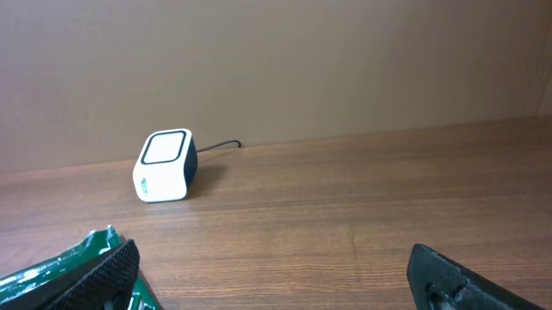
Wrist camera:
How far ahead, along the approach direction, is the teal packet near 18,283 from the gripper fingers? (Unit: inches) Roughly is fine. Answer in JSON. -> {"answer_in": 6}
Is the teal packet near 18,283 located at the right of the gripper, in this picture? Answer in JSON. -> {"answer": false}
